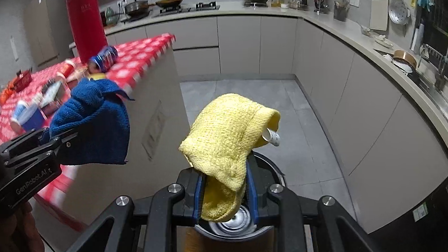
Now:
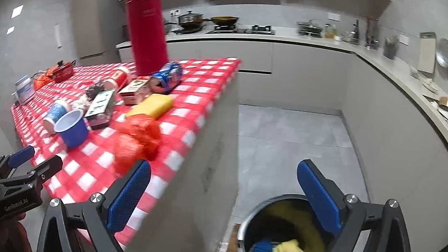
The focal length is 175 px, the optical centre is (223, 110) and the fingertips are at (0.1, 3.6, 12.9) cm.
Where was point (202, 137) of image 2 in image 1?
[134, 106]
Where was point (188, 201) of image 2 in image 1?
[131, 168]
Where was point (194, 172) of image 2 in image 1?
[132, 139]
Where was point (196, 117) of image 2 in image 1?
[123, 87]
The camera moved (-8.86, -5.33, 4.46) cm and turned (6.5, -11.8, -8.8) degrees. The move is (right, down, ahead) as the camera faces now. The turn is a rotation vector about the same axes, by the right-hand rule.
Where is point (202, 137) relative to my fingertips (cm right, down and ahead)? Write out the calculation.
Same point in image 1: (134, 106)
Lens distortion: too large to triangulate
Estimated depth ≈ 37.7 cm
Right of the camera ≈ -4.5 cm
Down from the camera ≈ 6.1 cm
Offset = (right, down, depth) − fingertips = (-4.5, 6.1, 37.7) − (0.1, 3.6, 12.9) = (-4.6, 2.5, 24.8) cm
Between the fingers? no
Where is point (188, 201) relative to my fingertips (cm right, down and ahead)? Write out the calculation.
Same point in image 1: (131, 168)
Lens distortion: too large to triangulate
Estimated depth ≈ 32.8 cm
Right of the camera ≈ -7.5 cm
Down from the camera ≈ 19.3 cm
Offset = (right, down, depth) − fingertips = (-7.5, 19.3, 32.8) − (0.1, 3.6, 12.9) = (-7.6, 15.7, 19.9) cm
Between the fingers? no
